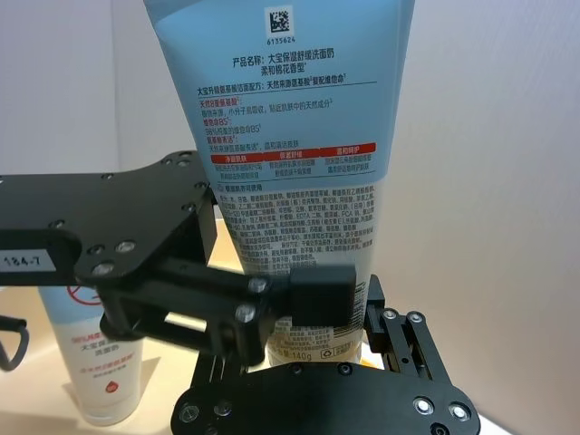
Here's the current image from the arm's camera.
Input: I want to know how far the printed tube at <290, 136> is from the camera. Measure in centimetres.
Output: About 8.5 cm from the camera.
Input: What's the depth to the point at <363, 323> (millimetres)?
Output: Approximately 147 mm.
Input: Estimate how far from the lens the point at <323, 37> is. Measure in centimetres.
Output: It's roughly 7.2 cm from the lens.
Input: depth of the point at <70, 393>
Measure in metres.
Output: 0.311 m or so.
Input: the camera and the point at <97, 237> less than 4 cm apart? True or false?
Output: false
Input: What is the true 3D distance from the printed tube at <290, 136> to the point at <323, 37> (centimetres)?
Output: They're about 2.2 cm apart.
